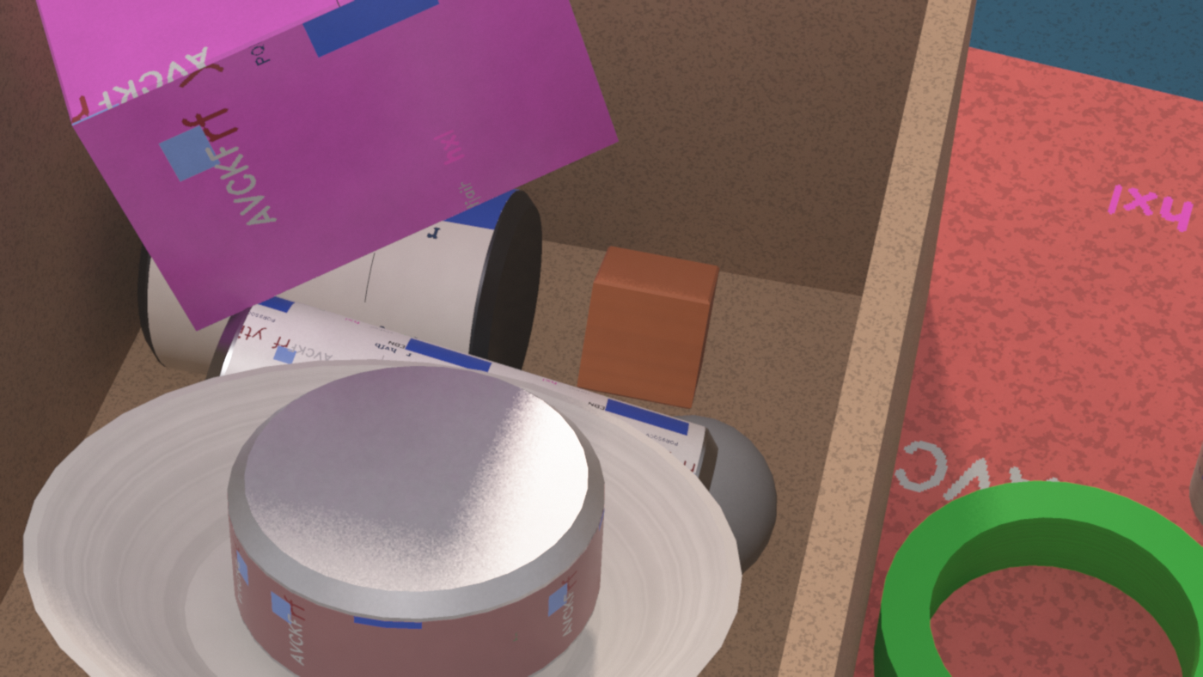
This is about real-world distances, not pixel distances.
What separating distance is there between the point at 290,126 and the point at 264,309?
58 millimetres

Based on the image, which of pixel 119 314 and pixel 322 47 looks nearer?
pixel 322 47

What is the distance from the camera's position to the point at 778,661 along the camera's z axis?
657mm

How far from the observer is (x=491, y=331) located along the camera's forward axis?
66.8 centimetres

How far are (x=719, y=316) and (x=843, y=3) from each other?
0.127m

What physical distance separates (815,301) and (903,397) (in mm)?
106

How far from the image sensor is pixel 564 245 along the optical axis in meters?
0.769

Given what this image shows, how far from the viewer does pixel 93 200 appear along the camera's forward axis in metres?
0.684

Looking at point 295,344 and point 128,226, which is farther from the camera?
point 128,226

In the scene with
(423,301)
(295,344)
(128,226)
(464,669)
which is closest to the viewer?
(464,669)

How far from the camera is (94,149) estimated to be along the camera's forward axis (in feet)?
1.792

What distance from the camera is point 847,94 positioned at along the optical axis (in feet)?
2.265

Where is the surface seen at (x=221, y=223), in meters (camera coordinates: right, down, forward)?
(-0.096, -0.029, 0.574)

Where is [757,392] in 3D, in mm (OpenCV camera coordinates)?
(50, 17, 725)

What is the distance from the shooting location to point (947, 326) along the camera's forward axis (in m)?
0.749

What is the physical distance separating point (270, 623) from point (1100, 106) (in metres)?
0.437

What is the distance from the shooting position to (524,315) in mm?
714

